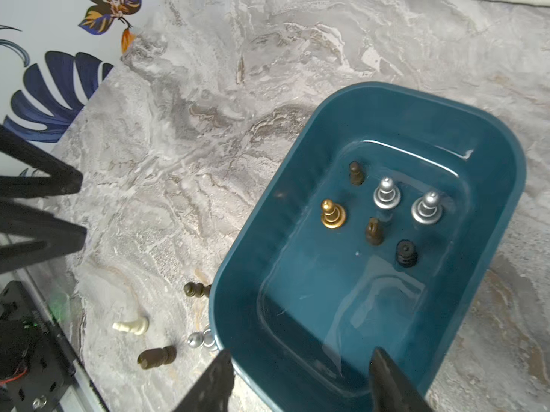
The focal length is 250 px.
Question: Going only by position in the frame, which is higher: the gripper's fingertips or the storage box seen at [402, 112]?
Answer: The storage box seen at [402, 112] is higher in the frame.

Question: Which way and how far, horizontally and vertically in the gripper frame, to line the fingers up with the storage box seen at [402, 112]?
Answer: In gripper coordinates, pointing the fingers straight at the storage box seen at [402, 112] calls for a shift of 3.4 in right and 2.7 in up.

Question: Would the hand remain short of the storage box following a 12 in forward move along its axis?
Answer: no

